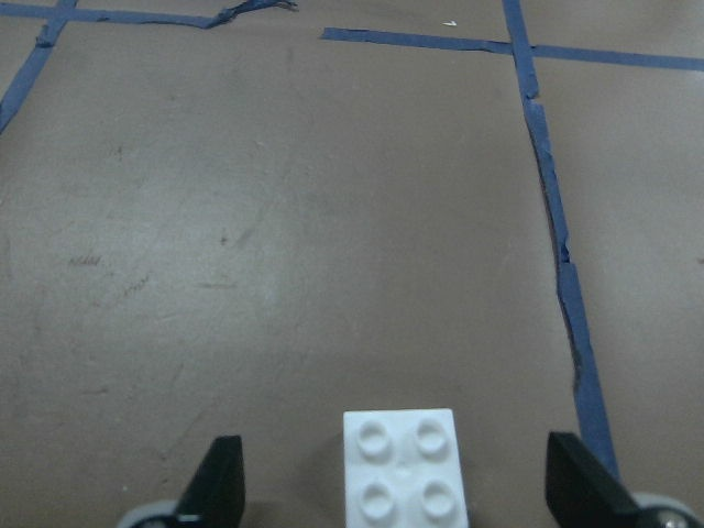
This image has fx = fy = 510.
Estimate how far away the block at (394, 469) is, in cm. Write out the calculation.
True size: about 3.1 cm
Edges: (346, 471), (460, 468)
Apparent size = sqrt((460 - 346)^2 + (471 - 468)^2) = 114 px
Distance from the camera = focal length * true size / apparent size = 510 * 3.1 / 114 = 13.9 cm
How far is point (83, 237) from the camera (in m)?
0.197
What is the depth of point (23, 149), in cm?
21.8
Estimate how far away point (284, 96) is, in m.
0.243
